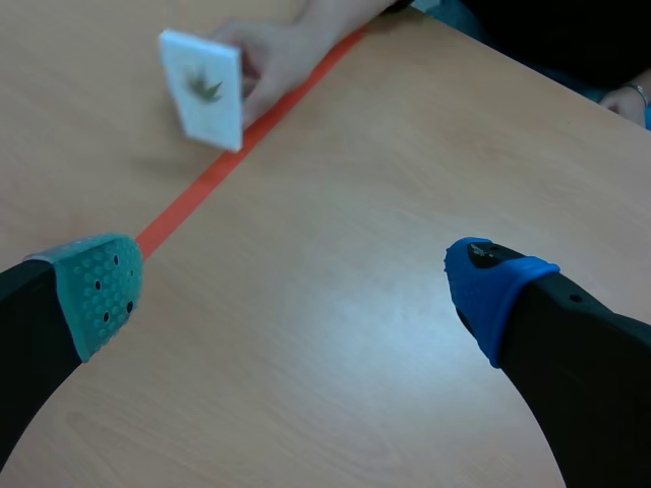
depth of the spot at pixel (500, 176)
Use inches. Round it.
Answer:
17 inches
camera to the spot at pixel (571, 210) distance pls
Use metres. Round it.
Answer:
0.44 metres
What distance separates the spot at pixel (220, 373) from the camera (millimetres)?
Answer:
297 millimetres
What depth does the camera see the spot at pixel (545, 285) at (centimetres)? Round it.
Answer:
9 centimetres
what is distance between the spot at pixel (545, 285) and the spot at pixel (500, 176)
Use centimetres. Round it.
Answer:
39 centimetres
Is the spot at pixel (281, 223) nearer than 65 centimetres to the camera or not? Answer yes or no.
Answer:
Yes
